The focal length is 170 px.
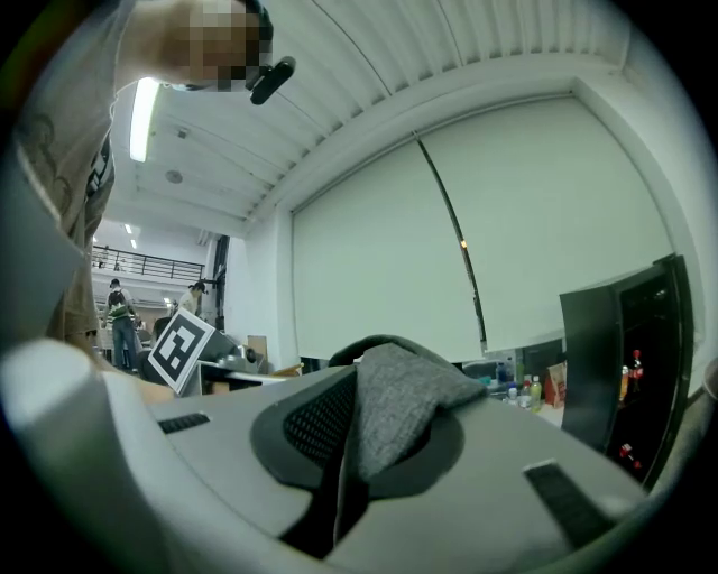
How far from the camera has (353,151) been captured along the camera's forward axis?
1358mm

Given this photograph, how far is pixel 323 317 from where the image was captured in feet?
5.073

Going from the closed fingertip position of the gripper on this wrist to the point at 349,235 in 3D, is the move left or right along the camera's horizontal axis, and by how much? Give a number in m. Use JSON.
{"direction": "left", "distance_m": 0.085}

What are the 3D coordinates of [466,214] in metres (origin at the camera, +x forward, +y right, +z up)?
(0.941, 0.684, 0.447)

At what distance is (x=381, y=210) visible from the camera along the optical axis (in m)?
1.304

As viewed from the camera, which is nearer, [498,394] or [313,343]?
[498,394]

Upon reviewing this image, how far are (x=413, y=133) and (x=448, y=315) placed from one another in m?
1.522

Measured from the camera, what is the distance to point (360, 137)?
1242mm

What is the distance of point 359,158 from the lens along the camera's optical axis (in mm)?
1442

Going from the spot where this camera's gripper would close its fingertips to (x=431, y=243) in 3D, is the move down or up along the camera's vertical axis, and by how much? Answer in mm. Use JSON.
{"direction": "up", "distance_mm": 320}

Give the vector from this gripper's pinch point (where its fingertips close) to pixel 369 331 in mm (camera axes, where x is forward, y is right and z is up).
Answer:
(1145, 82, -306)

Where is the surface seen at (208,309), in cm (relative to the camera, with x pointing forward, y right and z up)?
(439.4, -493.4, -84.9)

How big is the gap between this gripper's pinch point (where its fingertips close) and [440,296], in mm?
1024

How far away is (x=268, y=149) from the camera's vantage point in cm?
140.1

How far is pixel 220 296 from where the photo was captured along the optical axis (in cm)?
444.7

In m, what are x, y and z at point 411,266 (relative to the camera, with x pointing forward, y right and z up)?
(1.124, 0.351, 0.121)

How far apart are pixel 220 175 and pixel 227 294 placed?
95.31 inches

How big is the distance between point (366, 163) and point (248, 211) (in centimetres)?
202.1

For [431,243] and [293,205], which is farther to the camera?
[293,205]

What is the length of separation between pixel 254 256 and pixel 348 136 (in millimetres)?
1972

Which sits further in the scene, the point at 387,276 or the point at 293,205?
the point at 293,205

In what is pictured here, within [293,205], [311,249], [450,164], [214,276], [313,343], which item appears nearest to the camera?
[450,164]

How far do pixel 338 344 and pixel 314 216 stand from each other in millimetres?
1381

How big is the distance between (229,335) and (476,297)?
3.839m

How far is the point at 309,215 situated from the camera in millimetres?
1863

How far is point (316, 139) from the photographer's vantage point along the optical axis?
1.422 meters

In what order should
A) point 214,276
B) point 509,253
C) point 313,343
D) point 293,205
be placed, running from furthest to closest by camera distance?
point 214,276 > point 293,205 > point 313,343 > point 509,253
